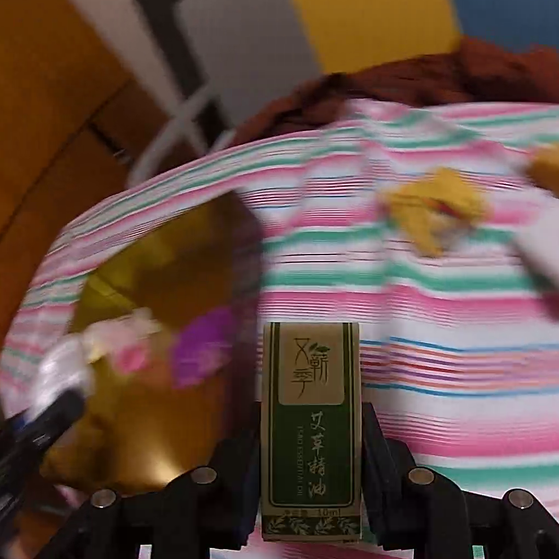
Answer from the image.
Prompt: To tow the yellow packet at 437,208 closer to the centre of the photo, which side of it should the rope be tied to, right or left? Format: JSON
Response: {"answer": "left"}

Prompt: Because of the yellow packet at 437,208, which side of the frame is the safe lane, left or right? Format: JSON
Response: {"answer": "left"}

